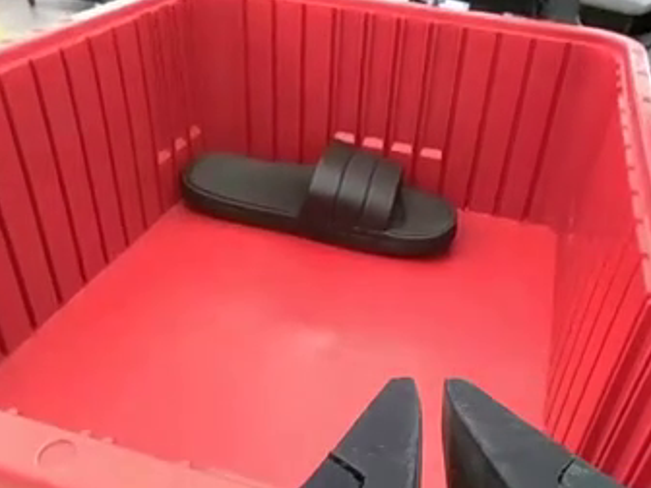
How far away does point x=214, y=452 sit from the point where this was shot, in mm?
Roughly 411 millimeters
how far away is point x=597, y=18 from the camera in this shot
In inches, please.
Roughly 41.1 inches
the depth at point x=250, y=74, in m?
Roughly 0.670 meters
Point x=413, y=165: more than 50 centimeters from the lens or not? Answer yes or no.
Yes
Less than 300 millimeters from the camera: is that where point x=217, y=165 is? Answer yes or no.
No
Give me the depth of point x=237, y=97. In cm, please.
Roughly 68.5 centimeters
